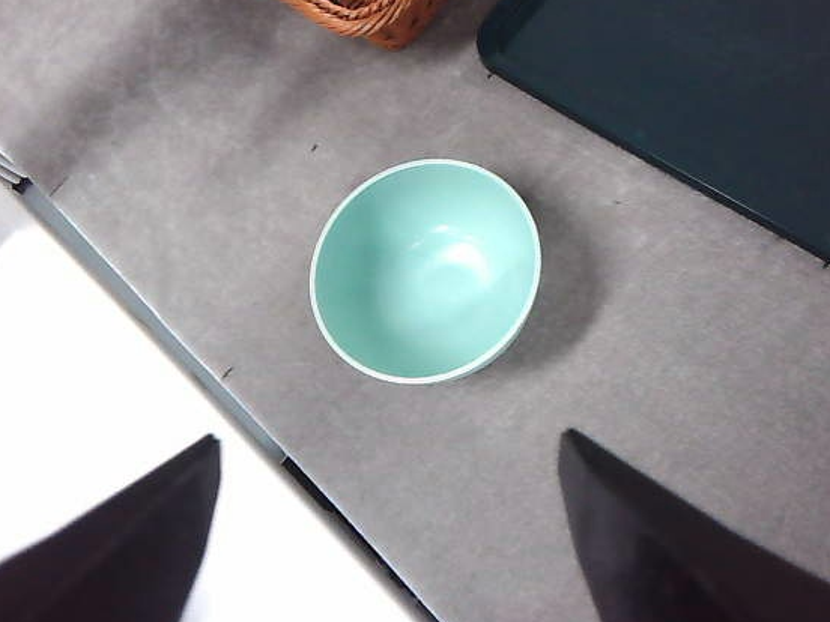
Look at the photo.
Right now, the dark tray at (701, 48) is 35.6 cm from the gripper tips.
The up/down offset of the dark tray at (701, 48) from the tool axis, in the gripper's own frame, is 6.1 cm up.
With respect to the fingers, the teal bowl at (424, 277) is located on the right.
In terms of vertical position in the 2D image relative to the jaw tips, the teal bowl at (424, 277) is further up.
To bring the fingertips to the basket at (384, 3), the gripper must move 0.2 cm left, 8.5 cm up and 31.8 cm forward.
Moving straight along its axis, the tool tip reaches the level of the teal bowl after 26.4 cm.
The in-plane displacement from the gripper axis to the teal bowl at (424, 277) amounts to 2.1 cm right and 6.2 cm down.
